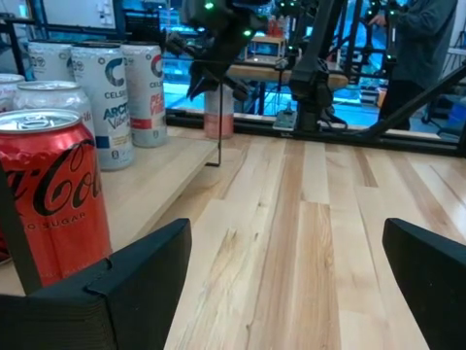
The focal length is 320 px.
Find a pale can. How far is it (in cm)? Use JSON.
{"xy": [143, 52], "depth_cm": 42.7}
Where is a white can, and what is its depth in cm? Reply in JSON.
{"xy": [97, 57], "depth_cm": 36.1}
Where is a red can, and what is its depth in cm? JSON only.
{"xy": [41, 136], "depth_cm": 19.4}
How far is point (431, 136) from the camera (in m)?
0.804
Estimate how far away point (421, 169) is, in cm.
65.1
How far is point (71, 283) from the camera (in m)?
0.063
